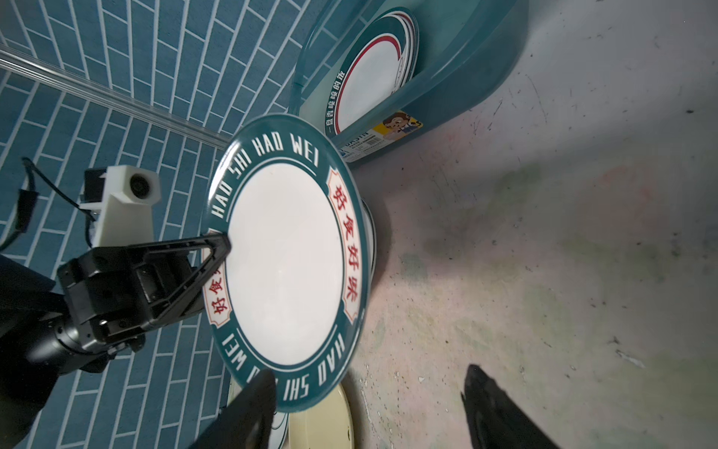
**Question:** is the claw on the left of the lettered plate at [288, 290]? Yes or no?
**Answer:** No.

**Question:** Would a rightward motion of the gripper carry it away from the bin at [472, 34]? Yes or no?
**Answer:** No.

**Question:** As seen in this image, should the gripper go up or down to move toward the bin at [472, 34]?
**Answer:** Up.

